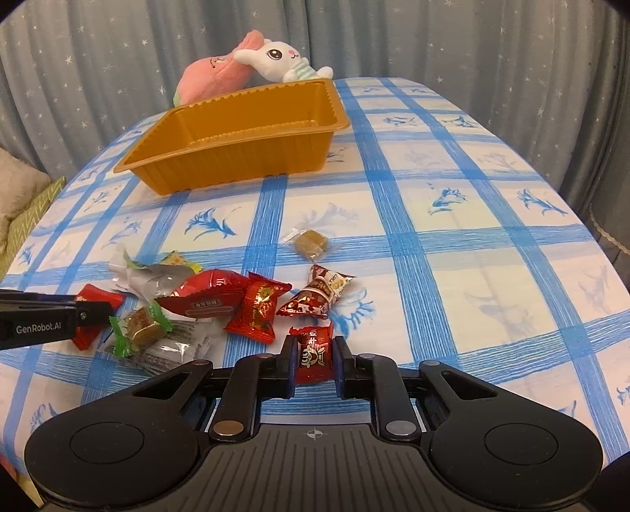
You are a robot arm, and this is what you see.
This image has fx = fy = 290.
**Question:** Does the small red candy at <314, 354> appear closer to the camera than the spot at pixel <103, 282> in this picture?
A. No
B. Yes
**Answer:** B

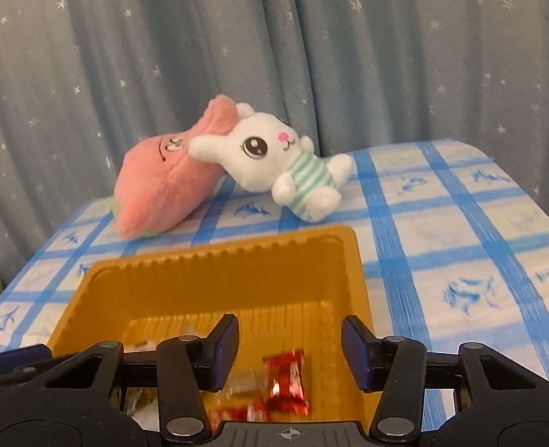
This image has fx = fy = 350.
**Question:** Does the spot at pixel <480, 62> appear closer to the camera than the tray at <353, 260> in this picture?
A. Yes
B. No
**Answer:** B

